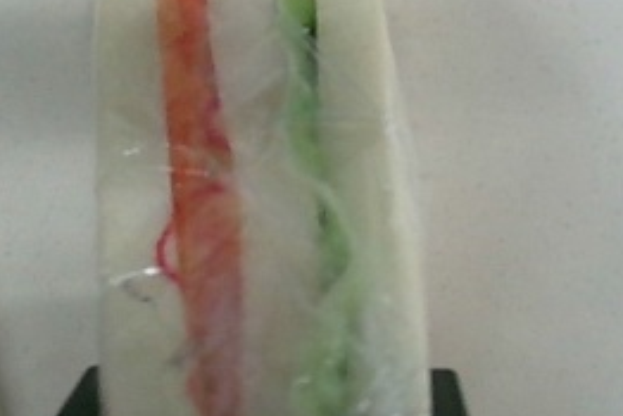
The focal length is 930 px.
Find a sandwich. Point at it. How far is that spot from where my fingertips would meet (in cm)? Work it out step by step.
Where the fingertips would meet: at (275, 410), depth ≈ 16.3 cm
Sandwich: at (253, 291), depth ≈ 12.5 cm
Ahead = object depth - fingertip depth = 12.5 - 16.3 = -3.8 cm
Right of the fingertips ≈ 0.0 cm
Down from the fingertips ≈ -2.9 cm
Straight-line distance = sqrt(ahead^2 + right^2 + down^2) = sqrt((-3.8)^2 + 0.0^2 + (-2.9)^2) = 4.8 cm
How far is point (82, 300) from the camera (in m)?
0.21
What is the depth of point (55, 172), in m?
0.20
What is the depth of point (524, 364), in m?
0.20
